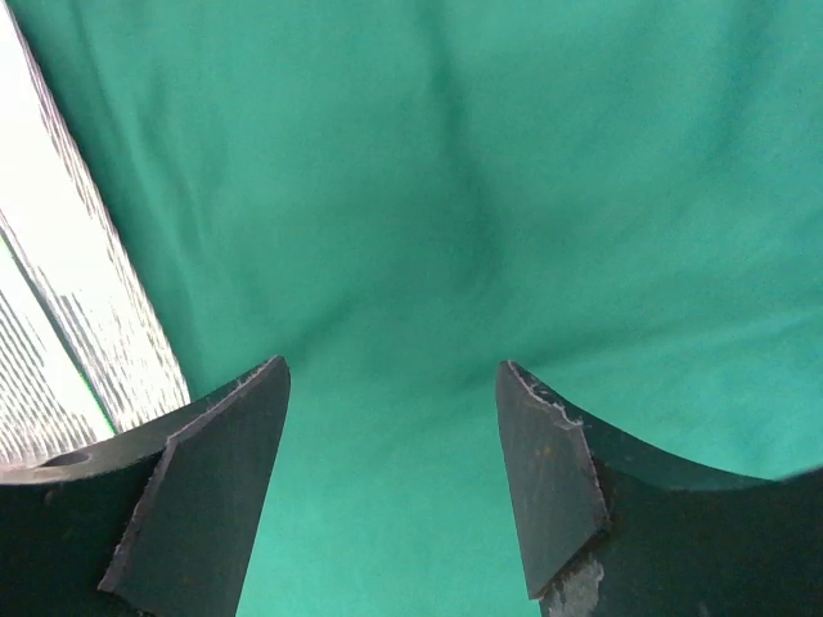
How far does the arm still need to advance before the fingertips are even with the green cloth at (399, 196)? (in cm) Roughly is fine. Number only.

10

